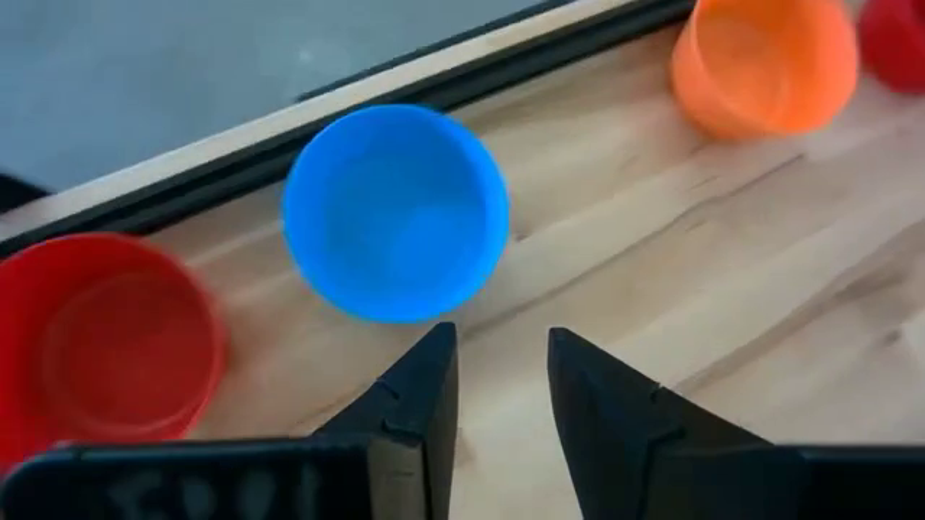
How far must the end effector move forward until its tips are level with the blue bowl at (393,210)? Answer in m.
approx. 0.19 metres
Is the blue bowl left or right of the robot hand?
left
